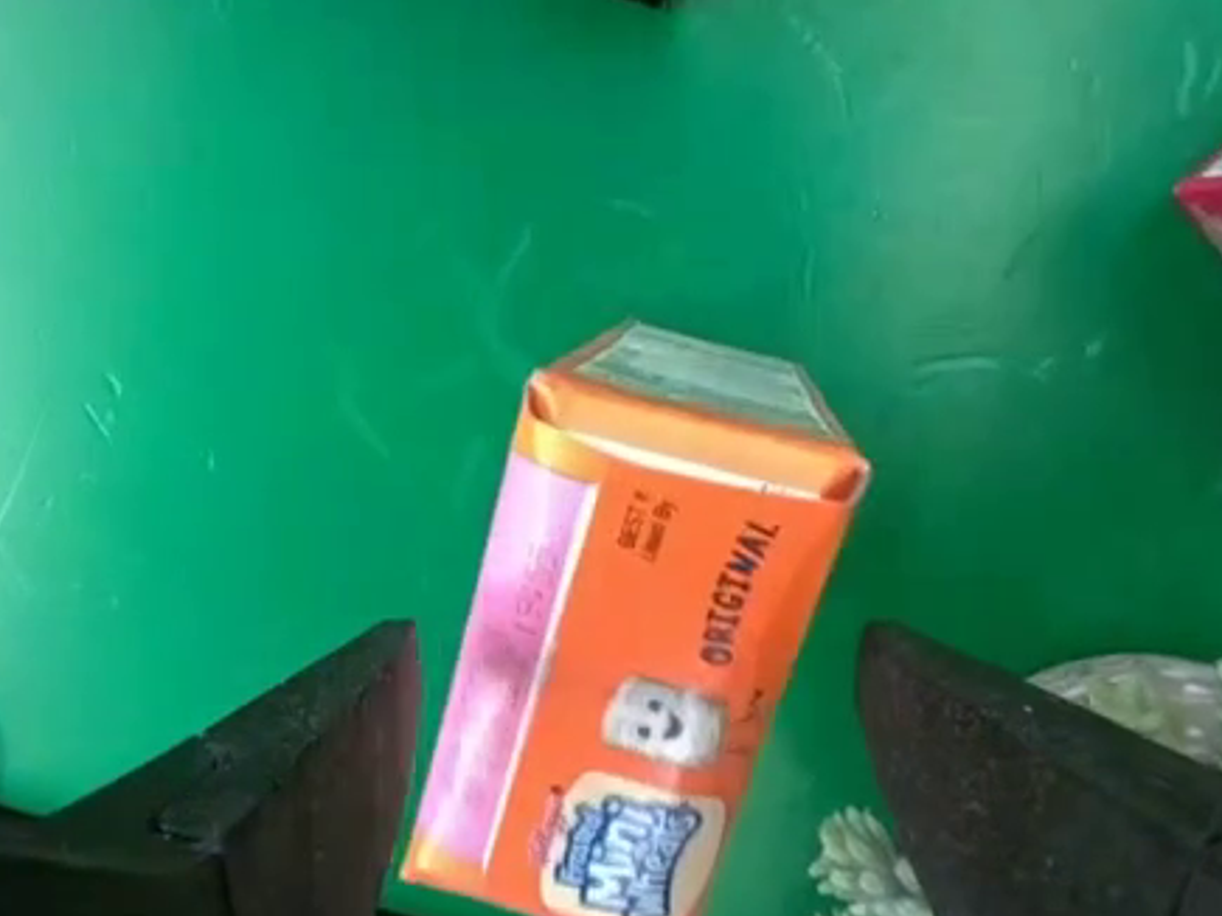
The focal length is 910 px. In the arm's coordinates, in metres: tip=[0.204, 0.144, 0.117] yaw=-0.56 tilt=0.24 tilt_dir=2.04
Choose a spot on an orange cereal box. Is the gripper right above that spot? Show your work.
Orange cereal box: pixel (653, 675)
Spot straight below the gripper: (642, 658)
Error right in the image ≈ 0.002 m
Error up in the image ≈ -0.003 m
Image right, in the arm's axes = (cos(yaw), sin(yaw)) = (cos(-0.56), sin(-0.56)) = (0.847, -0.531)
Image up, in the arm's axes = (-sin(yaw), cos(yaw)) = (0.531, 0.847)
Move = error right · image right + error up · image up = 0.002 · (0.847, -0.531) + (-0.003) · (0.531, 0.847) = (0.000, -0.004) m
Target = tip + move = (0.204, 0.144) + (0.000, -0.004) = (0.204, 0.140) m
Length of the move = √(0.000² + (-0.004)²) = 0.004 m
Lined up (within 0.02 m)? 0.004 < 0.02, so yes
